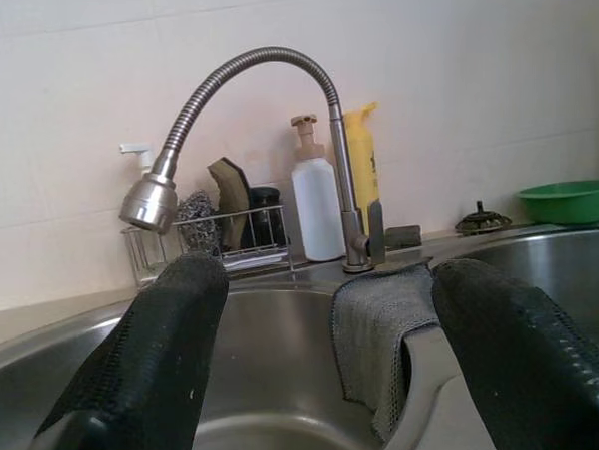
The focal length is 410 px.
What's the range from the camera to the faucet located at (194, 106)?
14.7 in from the camera.

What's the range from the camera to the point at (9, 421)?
15.1 in from the camera.

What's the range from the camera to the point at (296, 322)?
19.0 in from the camera.

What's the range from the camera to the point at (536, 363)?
2.5 in from the camera.

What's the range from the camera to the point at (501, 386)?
2.9 in from the camera.

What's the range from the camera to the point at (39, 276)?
23.0 in from the camera.

